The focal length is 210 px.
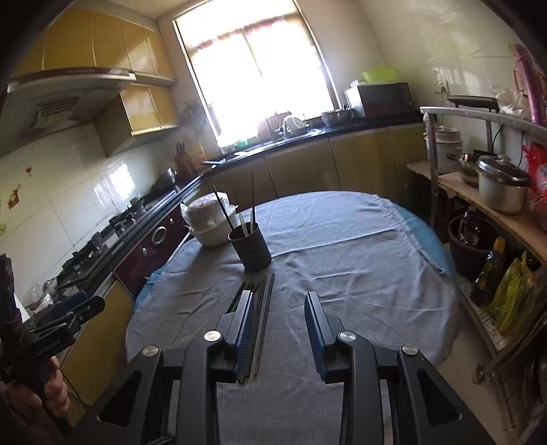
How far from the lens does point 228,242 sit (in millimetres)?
705

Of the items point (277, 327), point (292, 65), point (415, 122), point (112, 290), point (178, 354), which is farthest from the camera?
point (292, 65)

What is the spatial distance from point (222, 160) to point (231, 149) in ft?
0.503

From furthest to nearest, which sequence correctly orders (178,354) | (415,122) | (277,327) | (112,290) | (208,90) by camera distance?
(208,90) > (415,122) > (112,290) > (277,327) > (178,354)

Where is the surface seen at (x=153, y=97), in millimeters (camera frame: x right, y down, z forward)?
(-993, -1159, 1172)

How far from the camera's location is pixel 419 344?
0.758 feet

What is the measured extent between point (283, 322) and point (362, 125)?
49.40 inches

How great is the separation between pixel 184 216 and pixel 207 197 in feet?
0.342

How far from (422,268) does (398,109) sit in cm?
142.4

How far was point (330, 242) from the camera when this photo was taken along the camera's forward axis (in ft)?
1.701

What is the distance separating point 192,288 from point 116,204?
1112 millimetres

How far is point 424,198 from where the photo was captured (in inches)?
49.04

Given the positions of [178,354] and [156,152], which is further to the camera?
[156,152]

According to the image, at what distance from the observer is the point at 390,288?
1.117ft

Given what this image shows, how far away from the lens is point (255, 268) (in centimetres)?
51.3

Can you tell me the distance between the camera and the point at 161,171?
166.0 centimetres

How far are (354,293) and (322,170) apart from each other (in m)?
1.074

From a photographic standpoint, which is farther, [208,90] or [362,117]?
[208,90]

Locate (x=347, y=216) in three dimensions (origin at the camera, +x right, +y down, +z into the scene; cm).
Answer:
(20.9, -7.3, 59.4)

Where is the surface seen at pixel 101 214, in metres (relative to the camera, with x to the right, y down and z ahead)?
(-1.119, -0.173, 0.985)

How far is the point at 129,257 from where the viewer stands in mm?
618

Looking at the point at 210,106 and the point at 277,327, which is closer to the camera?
the point at 277,327

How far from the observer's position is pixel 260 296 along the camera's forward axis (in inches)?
17.32
